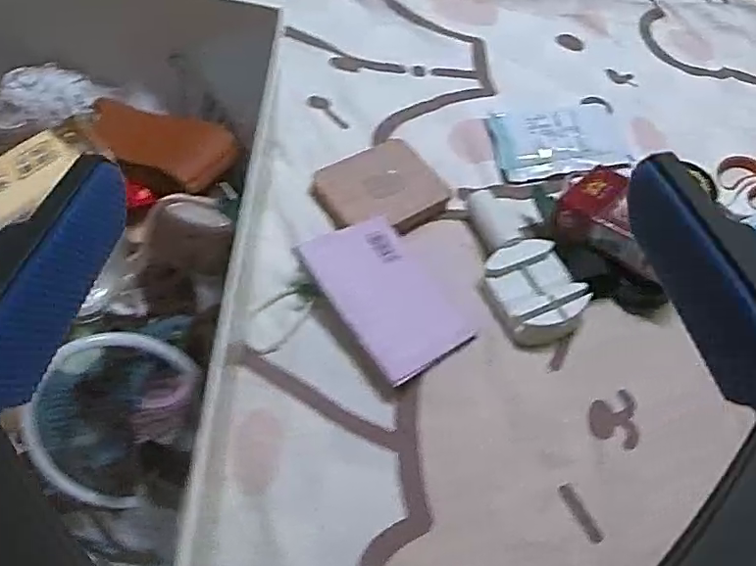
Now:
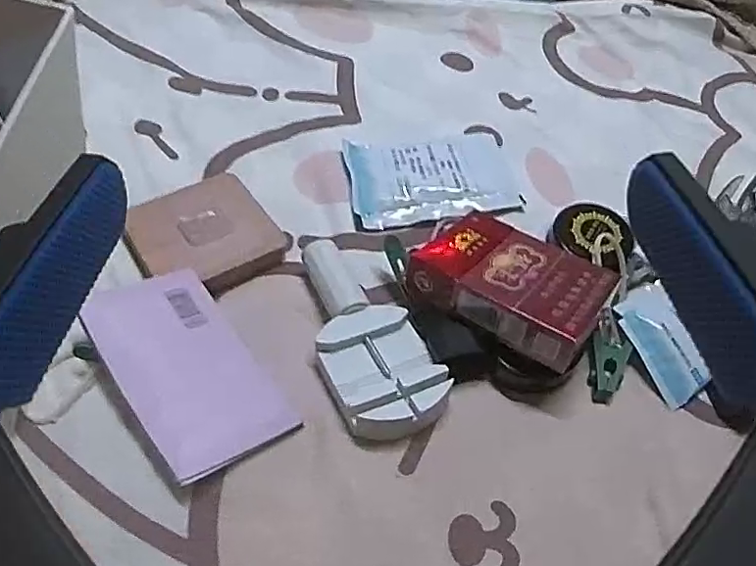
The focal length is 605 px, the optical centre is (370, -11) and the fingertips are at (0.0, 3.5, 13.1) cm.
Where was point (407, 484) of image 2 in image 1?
[555, 378]
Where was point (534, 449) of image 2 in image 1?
[647, 352]
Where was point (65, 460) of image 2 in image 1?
[288, 378]
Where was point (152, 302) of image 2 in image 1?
[356, 243]
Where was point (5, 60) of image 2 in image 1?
[214, 51]
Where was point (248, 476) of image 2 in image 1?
[439, 377]
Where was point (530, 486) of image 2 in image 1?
[645, 380]
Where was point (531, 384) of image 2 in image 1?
[645, 300]
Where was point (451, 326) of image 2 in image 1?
[587, 254]
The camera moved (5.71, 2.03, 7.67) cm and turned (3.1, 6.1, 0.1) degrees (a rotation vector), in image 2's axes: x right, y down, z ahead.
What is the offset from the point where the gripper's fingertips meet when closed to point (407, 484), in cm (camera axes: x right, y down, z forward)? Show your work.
In image 1: (555, 378)
Lens distortion: too large to triangulate
Depth by eye ≈ 18.5 cm
Right of the camera ≈ 1.5 cm
Down from the camera ≈ 20.3 cm
From the fingertips = (right, down, depth) - fingertips = (1.5, 20.3, 18.5) - (0.0, 3.5, 13.1) = (1.5, 16.8, 5.4) cm
Would closing now pinch that exact spot? no
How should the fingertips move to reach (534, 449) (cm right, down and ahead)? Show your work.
In image 1: (647, 352)
Lens distortion: too large to triangulate
Depth by eye ≈ 19.9 cm
Right of the camera ≈ 7.1 cm
Down from the camera ≈ 20.1 cm
From the fingertips = (right, down, depth) - fingertips = (7.1, 20.1, 19.9) - (0.0, 3.5, 13.1) = (7.1, 16.6, 6.8) cm
Would closing now pinch that exact spot? no
